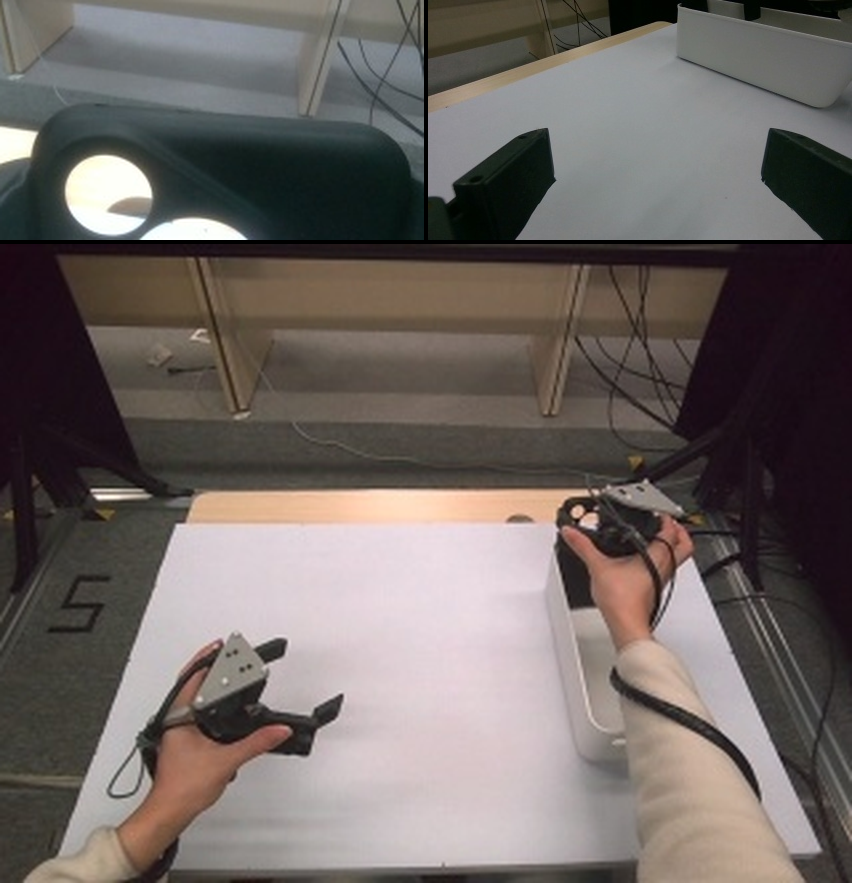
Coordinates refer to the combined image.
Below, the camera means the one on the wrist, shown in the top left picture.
1. What is the distance between the camera and the spot at [313, 50]? A rough figure will do.
About 157 centimeters from the camera.
2. Am I right that the spot at [313, 162] is closer to the camera than the spot at [144, 89], or not? Answer yes or no.
yes
3. What's the camera's distance to the spot at [304, 60]? A rough figure will do.
I'd say 173 centimeters.
4. Next, the distance between the spot at [304, 60] and the spot at [313, 162]. A rough figure will do.
Around 170 centimeters.
5. Can you tell how far the spot at [165, 12] is from the camera? A rough figure will do.
It's 151 centimeters away.
6. how far the spot at [313, 50] from the spot at [165, 12]
A rough figure will do.
Roughly 55 centimeters.
